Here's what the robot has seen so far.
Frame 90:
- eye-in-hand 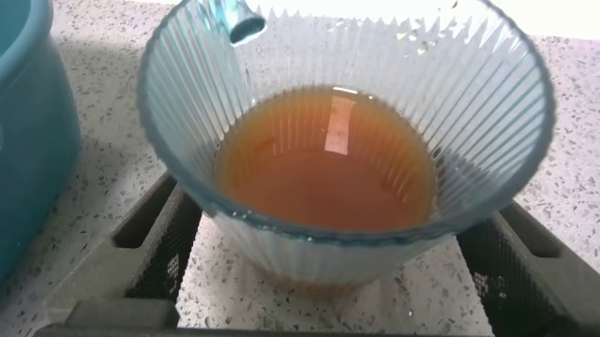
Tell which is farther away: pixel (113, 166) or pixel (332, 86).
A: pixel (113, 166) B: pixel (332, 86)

A

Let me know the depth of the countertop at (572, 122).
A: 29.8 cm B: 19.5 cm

B

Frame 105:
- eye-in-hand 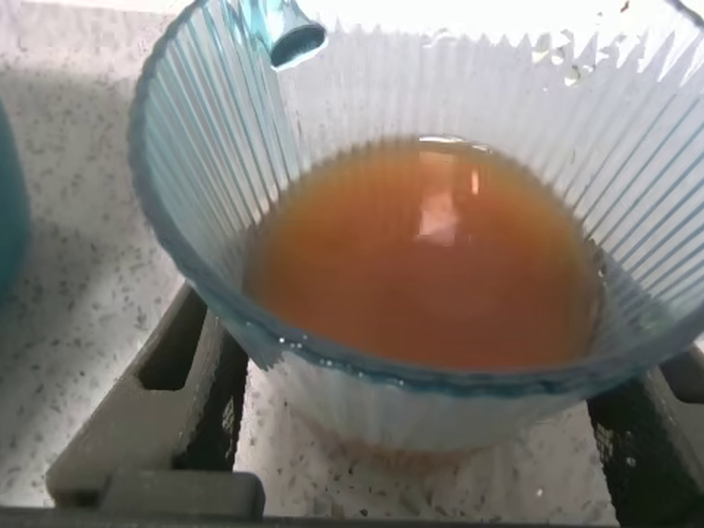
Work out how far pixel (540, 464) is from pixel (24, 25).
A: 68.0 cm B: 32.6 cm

B

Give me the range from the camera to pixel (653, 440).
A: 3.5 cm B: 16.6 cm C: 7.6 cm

C

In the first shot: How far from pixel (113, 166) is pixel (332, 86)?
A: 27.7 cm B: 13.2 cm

B

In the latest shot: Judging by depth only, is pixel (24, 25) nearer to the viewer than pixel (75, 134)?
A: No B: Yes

A

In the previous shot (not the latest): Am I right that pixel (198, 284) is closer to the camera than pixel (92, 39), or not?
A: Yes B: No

A

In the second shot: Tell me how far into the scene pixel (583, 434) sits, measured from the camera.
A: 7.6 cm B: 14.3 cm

B

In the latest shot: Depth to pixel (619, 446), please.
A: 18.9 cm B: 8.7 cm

B

